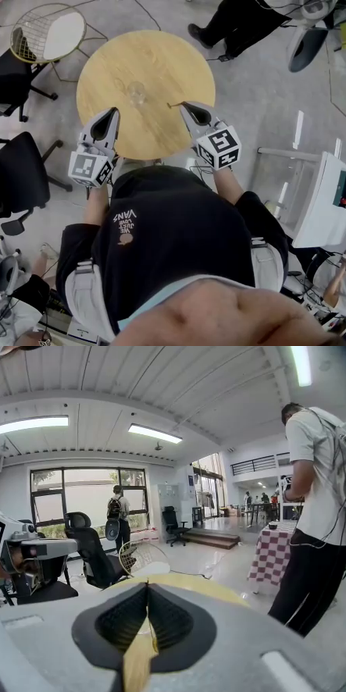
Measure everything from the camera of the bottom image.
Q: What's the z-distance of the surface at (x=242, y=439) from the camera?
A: It's roughly 2914 millimeters from the lens.
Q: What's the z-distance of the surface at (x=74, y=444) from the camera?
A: It's roughly 2086 millimeters from the lens.
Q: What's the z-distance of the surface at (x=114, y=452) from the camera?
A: It's roughly 3074 millimeters from the lens.
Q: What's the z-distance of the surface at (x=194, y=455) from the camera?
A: It's roughly 3983 millimeters from the lens.
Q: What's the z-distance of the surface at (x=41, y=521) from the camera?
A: It's roughly 2022 millimeters from the lens.
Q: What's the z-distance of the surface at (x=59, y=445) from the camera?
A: It's roughly 1819 millimeters from the lens.
